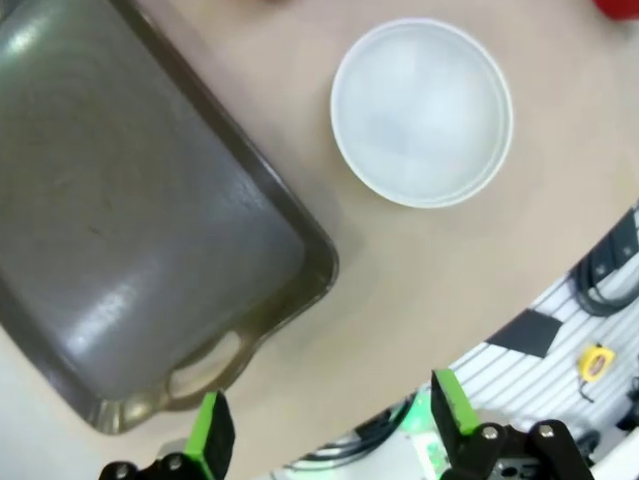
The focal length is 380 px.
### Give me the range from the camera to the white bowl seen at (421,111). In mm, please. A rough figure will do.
Looks like 246mm.

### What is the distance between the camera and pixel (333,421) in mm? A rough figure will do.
Close to 305mm.

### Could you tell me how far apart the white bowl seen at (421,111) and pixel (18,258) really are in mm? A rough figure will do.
356mm

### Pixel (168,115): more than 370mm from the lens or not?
nope

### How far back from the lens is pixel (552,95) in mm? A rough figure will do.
About 244mm from the camera.

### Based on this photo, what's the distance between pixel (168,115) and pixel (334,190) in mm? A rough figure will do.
About 129mm apart.

